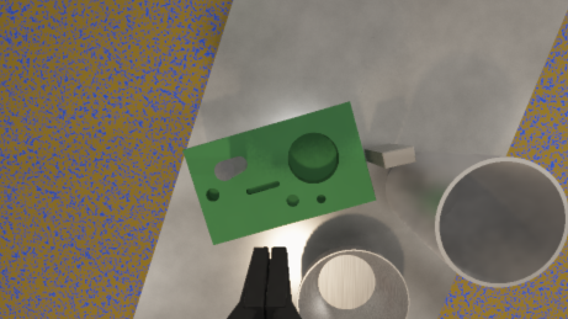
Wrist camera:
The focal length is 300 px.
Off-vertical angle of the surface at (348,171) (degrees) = 90
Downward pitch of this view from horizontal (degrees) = 84
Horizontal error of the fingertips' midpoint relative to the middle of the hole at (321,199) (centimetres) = 3
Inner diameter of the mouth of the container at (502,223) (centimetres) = 7
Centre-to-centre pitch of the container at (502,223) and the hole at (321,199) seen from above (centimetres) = 10
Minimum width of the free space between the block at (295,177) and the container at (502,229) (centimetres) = 2
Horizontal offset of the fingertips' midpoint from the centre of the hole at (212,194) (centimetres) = 5
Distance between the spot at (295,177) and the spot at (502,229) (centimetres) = 15
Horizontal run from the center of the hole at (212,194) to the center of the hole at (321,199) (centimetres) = 8
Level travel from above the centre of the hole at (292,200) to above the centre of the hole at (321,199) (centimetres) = 2
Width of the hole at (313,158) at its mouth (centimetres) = 4
